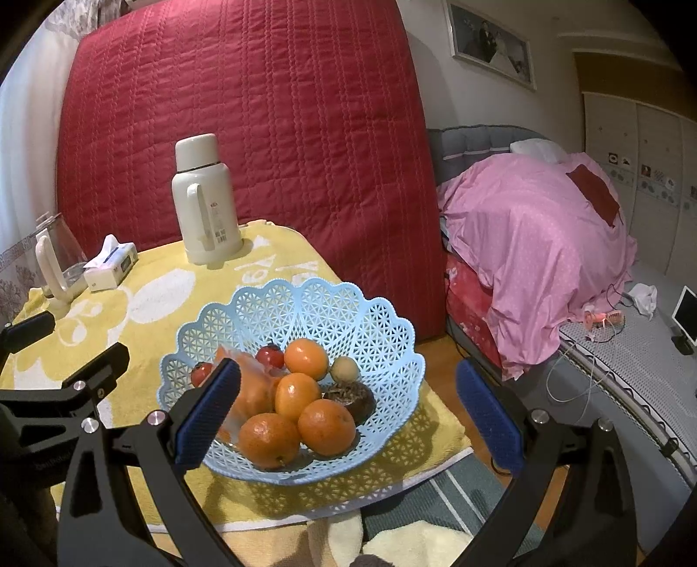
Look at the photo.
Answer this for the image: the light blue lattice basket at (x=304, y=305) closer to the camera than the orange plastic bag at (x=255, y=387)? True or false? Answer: false
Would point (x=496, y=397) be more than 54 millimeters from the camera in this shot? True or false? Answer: true
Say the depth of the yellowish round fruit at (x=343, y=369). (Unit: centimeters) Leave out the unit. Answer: 22.8
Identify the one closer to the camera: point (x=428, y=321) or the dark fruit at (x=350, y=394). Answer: dark fruit at (x=350, y=394)
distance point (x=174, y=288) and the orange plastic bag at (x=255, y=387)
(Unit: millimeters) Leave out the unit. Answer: 315
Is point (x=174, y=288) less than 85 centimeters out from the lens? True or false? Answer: true
